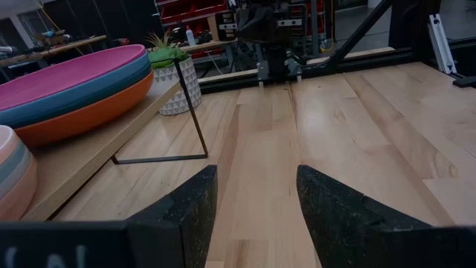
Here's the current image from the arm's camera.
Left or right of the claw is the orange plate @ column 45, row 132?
Left
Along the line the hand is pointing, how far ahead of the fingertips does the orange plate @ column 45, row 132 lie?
93 millimeters
